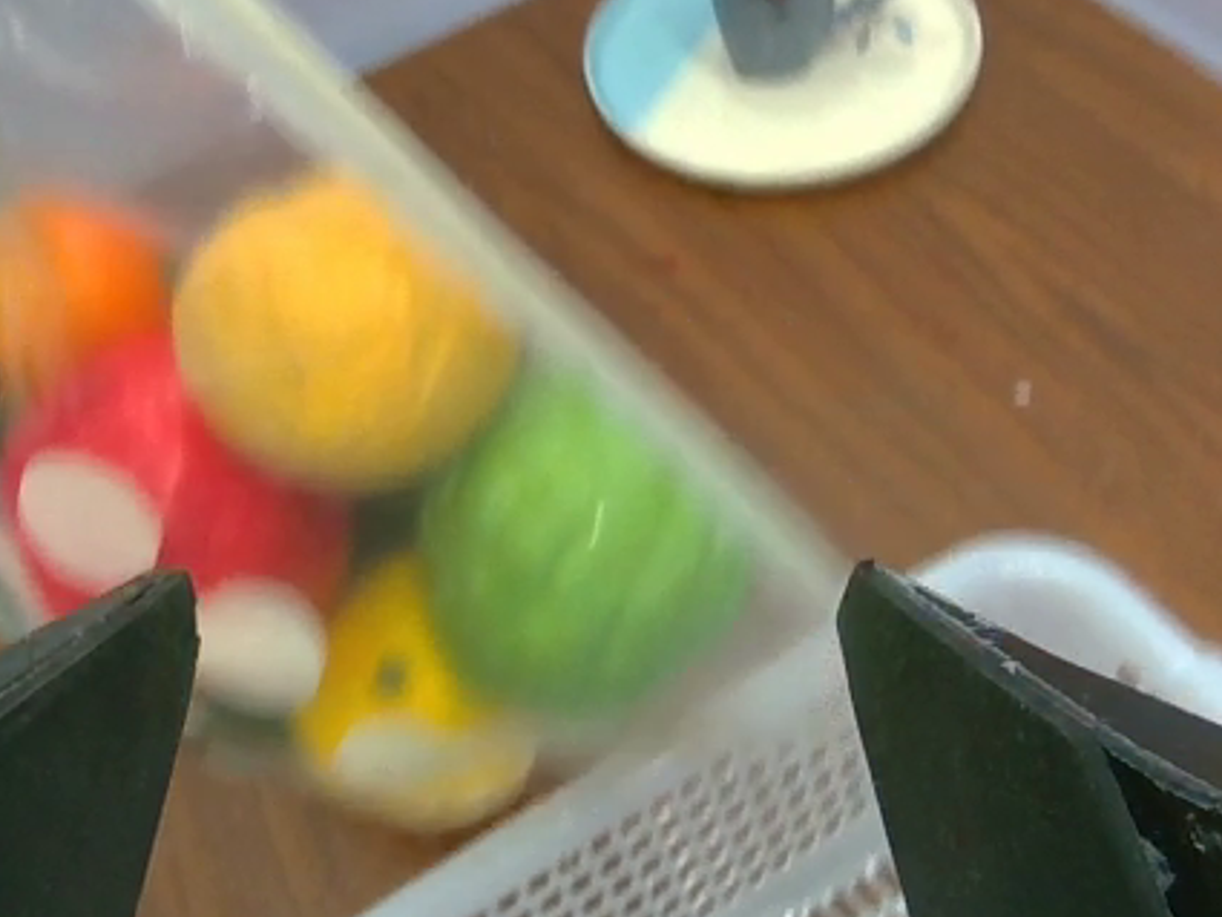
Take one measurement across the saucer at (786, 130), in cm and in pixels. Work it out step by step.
Actual span ≈ 20.7 cm
Edge pixels: (584, 61), (978, 71)
Apparent span = √((978 − 584)² + (71 − 61)²) = 394 px
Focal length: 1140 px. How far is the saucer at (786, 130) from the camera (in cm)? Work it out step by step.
Depth = focal length × actual span / apparent span = 1140 × 20.7 / 394 = 59.9 cm
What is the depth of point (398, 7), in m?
0.679
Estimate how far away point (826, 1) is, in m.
0.551
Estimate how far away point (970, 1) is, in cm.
62.1
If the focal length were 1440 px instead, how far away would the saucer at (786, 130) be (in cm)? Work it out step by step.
Depth = focal length × actual span / apparent span = 1440 × 20.7 / 394 = 75.7 cm
